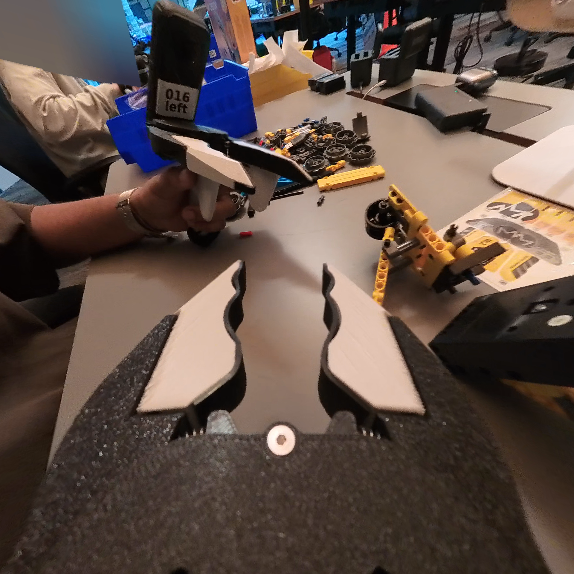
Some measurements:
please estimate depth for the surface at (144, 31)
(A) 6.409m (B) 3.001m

B

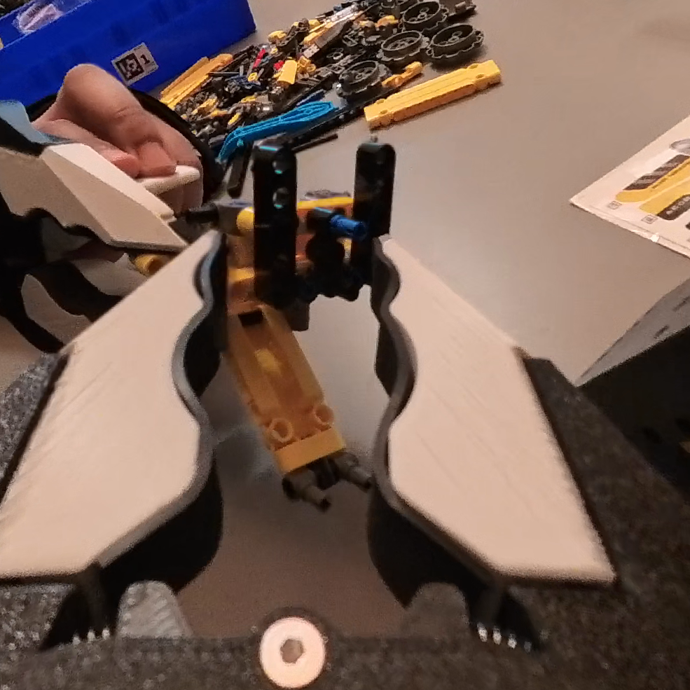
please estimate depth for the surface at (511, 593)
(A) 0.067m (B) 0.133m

A

